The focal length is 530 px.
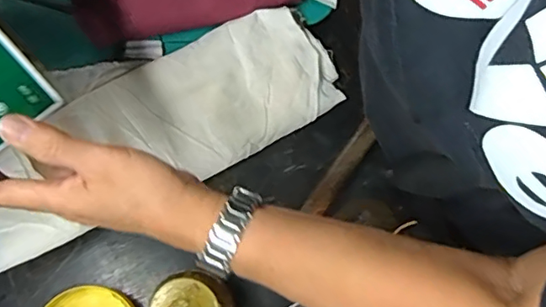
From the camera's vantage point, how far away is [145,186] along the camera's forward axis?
0.301 metres

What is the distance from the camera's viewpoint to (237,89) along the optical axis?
1.643ft

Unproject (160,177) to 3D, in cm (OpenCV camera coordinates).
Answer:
(-6.6, 1.4, 30.7)

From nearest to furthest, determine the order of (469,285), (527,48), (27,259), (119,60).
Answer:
(527,48) → (469,285) → (27,259) → (119,60)

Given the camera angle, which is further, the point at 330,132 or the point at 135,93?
the point at 330,132

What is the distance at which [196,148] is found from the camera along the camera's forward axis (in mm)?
491

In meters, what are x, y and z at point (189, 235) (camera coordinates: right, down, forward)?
(-0.050, 0.049, 0.310)

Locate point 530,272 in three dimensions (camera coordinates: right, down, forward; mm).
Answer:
(146, 68, 307)

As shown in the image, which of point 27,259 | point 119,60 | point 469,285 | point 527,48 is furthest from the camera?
point 119,60

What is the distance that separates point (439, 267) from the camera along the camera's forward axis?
30.7cm

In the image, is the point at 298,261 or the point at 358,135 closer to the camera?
the point at 298,261

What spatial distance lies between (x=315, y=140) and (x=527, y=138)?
306 mm

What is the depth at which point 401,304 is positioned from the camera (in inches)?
11.81

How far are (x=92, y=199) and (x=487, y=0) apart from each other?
236 millimetres

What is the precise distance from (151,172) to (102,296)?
0.218 metres

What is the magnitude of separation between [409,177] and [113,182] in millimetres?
211

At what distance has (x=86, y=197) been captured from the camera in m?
0.305

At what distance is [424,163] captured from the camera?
389 millimetres

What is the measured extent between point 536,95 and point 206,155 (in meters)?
0.324

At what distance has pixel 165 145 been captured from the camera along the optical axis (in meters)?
0.485

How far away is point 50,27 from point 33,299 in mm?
253

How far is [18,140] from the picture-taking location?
29.2 cm

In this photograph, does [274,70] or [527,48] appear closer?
[527,48]
